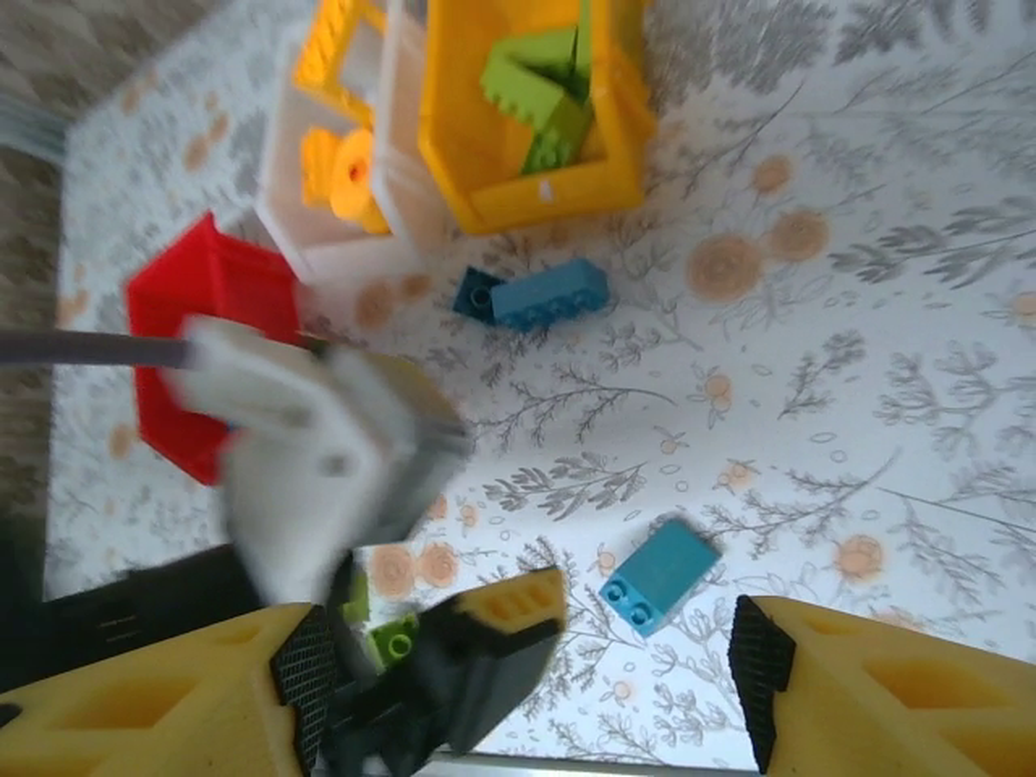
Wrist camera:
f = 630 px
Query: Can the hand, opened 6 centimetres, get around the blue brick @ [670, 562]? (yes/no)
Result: Yes.
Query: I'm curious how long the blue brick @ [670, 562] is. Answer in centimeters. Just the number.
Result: 5.8
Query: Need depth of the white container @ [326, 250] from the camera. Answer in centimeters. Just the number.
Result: 44.9
